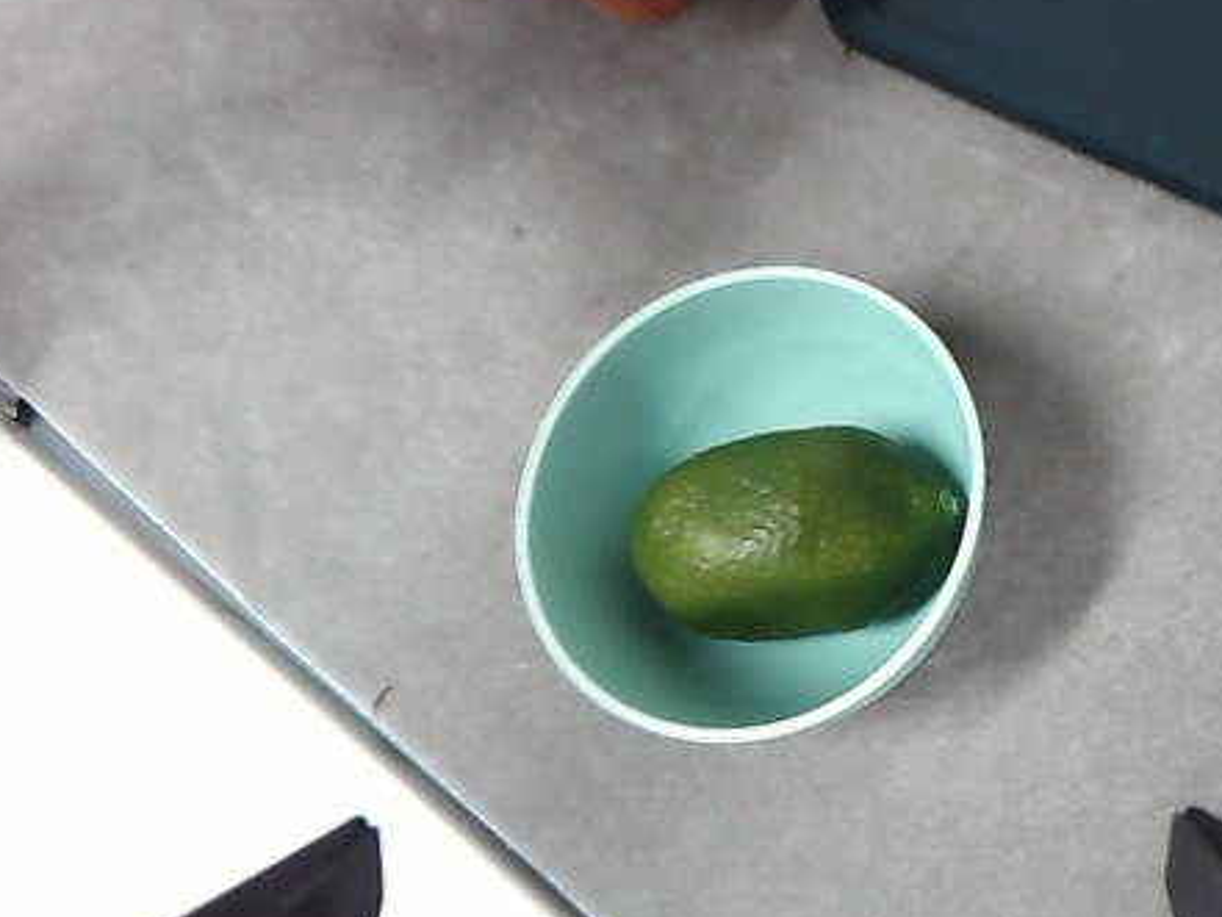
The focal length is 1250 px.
What's the actual width across the avocado at column 791, row 533? No need to be exact. Write numbers in words.
Two inches
What is the true length of the avocado at column 791, row 533, not its size in pixels? No need to be exact. Write numbers in words.
Three inches
The avocado at column 791, row 533 is how far from the camera? No need to be exact. Write numbers in words.
Twelve inches
Looking at this photo, what's the depth of the counter at column 284, row 225? No need to be exact. Write numbers in words.
Eighteen inches
